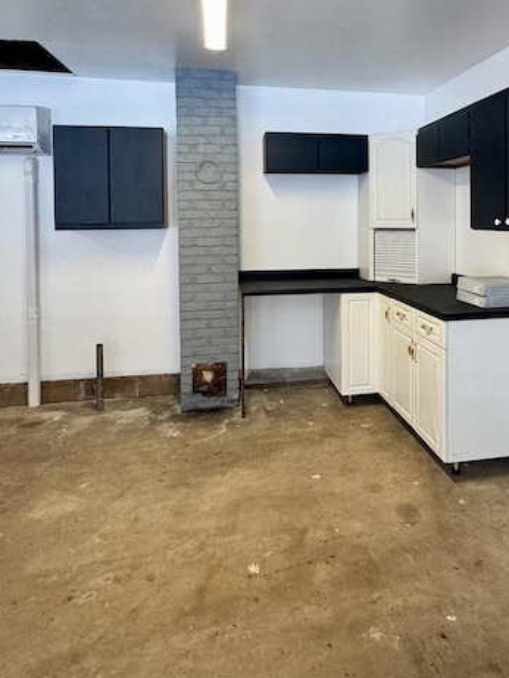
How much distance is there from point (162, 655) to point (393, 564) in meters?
0.98

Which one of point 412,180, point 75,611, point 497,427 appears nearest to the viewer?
point 75,611

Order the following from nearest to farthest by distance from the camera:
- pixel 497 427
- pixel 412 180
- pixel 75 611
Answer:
pixel 75 611 < pixel 497 427 < pixel 412 180

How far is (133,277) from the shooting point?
447 centimetres

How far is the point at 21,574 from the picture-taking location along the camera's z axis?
261 centimetres

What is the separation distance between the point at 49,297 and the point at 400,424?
308cm

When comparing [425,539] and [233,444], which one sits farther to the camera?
[233,444]

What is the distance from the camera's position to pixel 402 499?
2855 millimetres

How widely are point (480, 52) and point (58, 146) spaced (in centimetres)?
331

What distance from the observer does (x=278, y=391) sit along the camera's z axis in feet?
15.0

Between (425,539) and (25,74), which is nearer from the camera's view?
(425,539)

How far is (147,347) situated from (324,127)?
8.38 feet

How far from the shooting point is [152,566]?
2561 millimetres

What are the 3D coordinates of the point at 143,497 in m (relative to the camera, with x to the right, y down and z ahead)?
(-0.58, 0.82, 3.12)

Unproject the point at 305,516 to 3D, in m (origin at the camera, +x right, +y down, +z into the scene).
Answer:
(0.29, 0.86, 2.79)

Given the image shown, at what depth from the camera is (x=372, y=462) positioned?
325cm

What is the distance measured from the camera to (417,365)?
321 centimetres

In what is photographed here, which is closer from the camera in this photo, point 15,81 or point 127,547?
point 127,547

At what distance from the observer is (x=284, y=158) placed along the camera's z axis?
13.0 feet

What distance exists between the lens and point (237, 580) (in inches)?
94.9

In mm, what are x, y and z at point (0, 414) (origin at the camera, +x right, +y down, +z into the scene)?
(-1979, 497, 4514)

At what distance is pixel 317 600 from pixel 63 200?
3307 mm

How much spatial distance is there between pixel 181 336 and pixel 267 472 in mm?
1470
